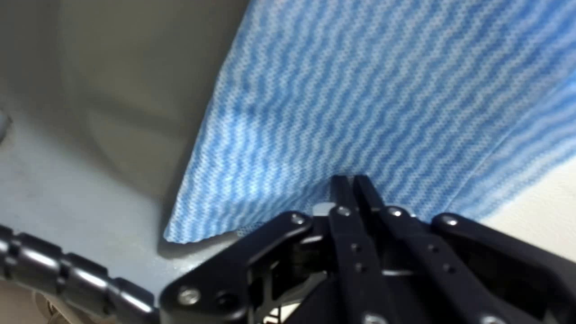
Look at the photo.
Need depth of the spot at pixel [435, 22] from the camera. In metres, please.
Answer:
0.12 m.
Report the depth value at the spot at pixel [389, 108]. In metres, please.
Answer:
Maybe 0.14 m.
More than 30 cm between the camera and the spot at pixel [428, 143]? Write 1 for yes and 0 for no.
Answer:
0
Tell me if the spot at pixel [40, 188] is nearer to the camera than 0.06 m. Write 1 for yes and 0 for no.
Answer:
0
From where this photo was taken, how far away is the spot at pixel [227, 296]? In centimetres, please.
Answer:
9 cm.
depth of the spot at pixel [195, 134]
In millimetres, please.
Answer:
The spot at pixel [195, 134] sits about 137 mm away.
